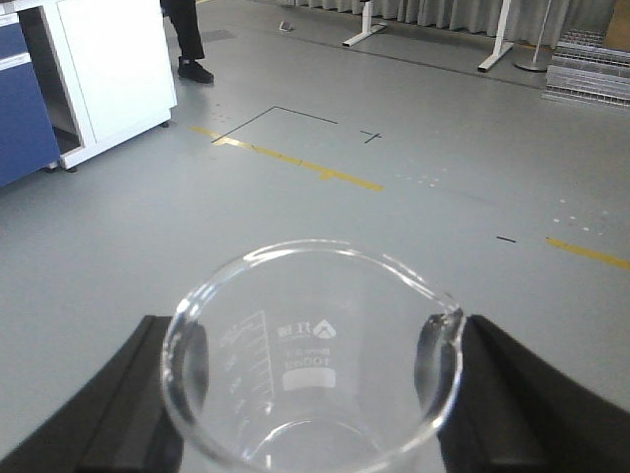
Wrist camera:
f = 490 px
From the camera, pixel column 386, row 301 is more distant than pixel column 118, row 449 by 59 mm.
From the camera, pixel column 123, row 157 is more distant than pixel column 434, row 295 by 2182 mm.
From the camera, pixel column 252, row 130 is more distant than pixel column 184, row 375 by 2443 mm.
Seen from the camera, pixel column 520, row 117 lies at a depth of 2703 mm.
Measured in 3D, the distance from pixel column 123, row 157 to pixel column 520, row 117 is 2082 mm.
